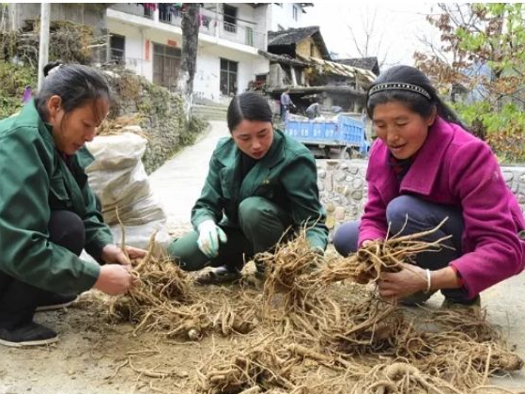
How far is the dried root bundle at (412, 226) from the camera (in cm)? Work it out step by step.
Opposite edges: (331, 242), (461, 242)
Physical size ≈ 38.9 cm
Apparent size = 461 - 331 = 130 px
Focal length ≈ 490 px
Distance = focal length * physical size / apparent size = 490 * 38.9 / 130 = 146.6 cm
